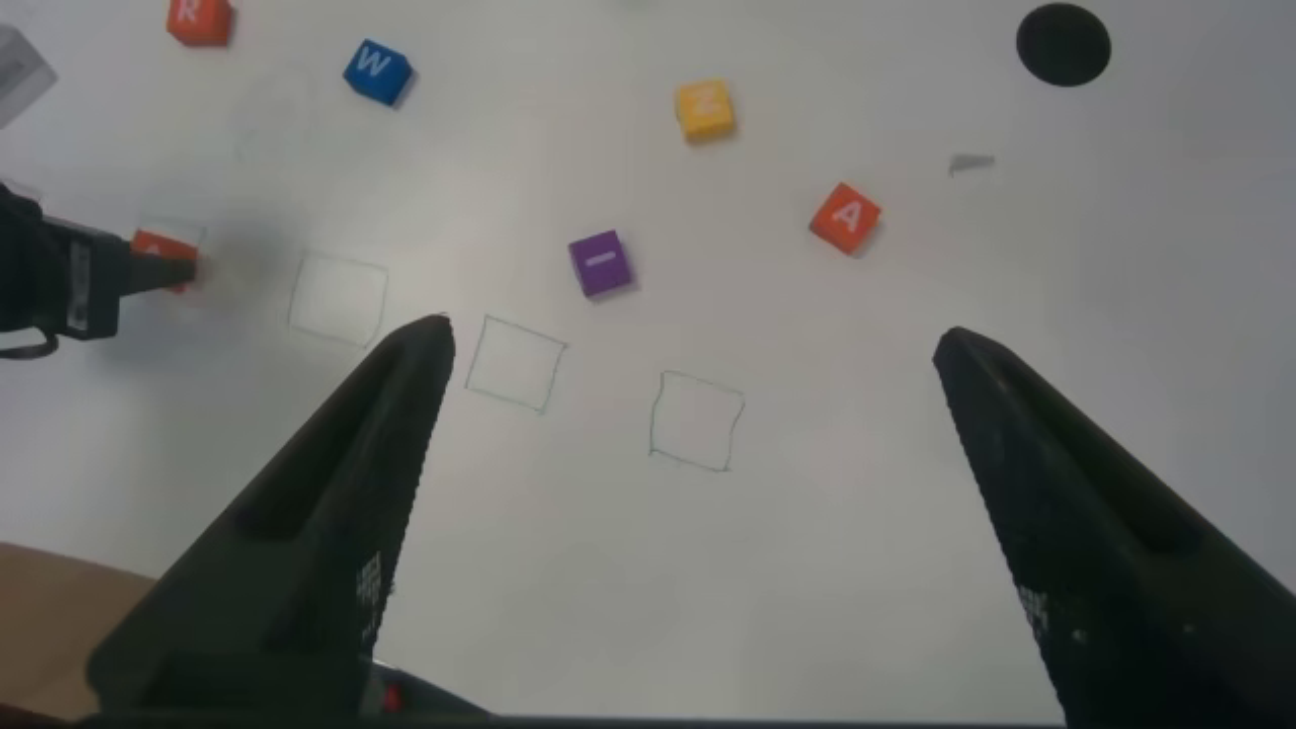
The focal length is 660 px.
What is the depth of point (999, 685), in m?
0.356
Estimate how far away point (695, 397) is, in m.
0.385
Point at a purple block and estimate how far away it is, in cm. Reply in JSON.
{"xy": [600, 262], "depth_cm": 38.3}
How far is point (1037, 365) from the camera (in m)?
0.385
